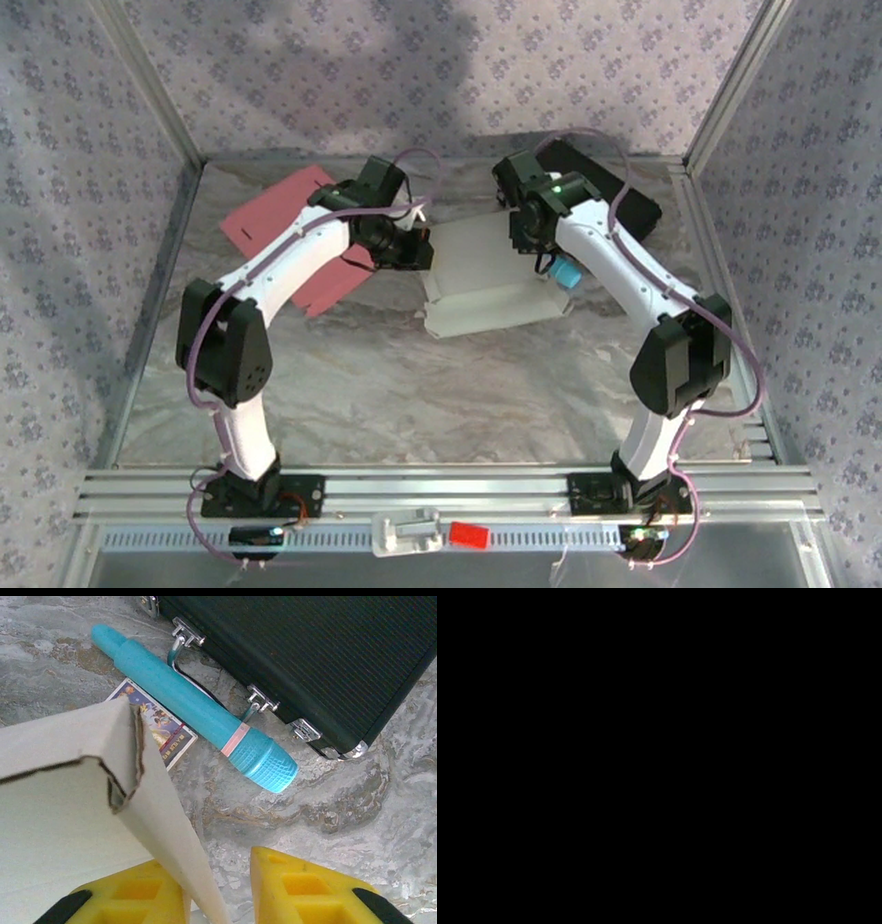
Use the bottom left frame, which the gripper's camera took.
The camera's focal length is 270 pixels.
Question: For this frame, decide whether the end effector is aligned with the small printed card pack at [160, 729] to within 3 centimetres. (Y/N)
Answer: N

Question: How far ahead, along the approach direction, is the small printed card pack at [160, 729] from the gripper fingers? Roughly is fine.
Answer: about 17 centimetres

